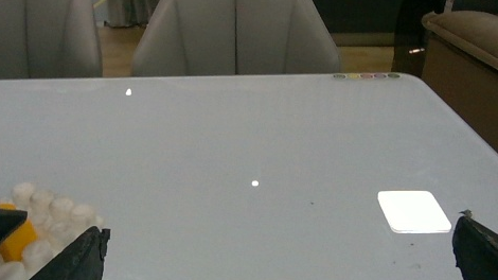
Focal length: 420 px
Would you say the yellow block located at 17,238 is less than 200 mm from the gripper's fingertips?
No
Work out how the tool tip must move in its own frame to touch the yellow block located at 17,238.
Left by 216 mm; down by 225 mm; forward by 232 mm
